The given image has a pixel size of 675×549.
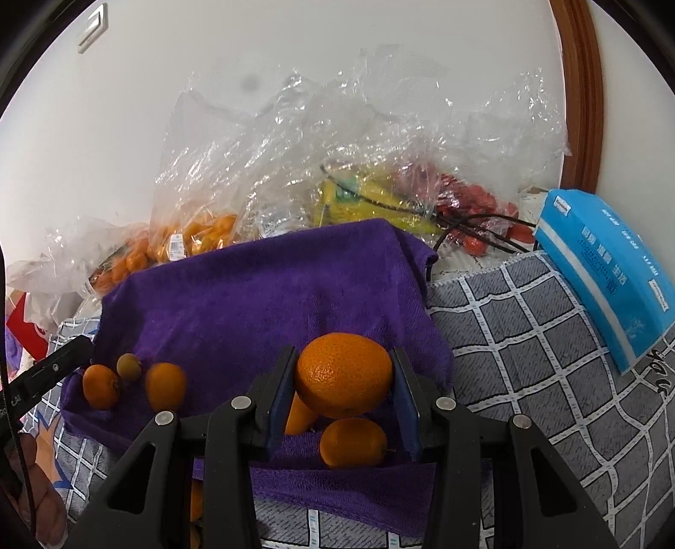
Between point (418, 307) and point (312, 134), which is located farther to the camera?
point (312, 134)

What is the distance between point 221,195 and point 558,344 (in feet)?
1.253

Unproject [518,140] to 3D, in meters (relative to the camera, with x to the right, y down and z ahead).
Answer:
(0.215, -0.165, 0.231)

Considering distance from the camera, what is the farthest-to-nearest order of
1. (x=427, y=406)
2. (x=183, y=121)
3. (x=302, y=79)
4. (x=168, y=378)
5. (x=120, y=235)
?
(x=120, y=235) → (x=302, y=79) → (x=183, y=121) → (x=168, y=378) → (x=427, y=406)

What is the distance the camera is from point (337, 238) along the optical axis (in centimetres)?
23.6

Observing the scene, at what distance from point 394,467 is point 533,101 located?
37.0 centimetres

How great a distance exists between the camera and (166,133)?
0.800 feet

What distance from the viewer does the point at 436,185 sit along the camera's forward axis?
0.747ft

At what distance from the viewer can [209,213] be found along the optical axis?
0.315m

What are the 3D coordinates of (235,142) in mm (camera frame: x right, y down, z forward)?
(-129, -167, 286)

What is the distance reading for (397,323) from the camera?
0.514 feet

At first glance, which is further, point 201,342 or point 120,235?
point 120,235

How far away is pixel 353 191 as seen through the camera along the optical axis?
256mm

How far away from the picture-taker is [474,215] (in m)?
0.226

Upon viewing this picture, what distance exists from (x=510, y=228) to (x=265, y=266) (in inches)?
9.89

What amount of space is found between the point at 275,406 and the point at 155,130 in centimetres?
43.6

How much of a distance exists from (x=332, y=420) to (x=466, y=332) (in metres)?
0.108

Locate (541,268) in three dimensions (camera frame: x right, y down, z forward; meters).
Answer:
(0.170, -0.007, 0.172)

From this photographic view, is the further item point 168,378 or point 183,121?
point 183,121

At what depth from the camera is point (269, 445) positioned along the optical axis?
6.3 centimetres

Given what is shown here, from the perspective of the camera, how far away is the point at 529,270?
178 mm

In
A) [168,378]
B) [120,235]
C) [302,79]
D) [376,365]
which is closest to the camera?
[376,365]

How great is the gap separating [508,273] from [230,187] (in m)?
0.320
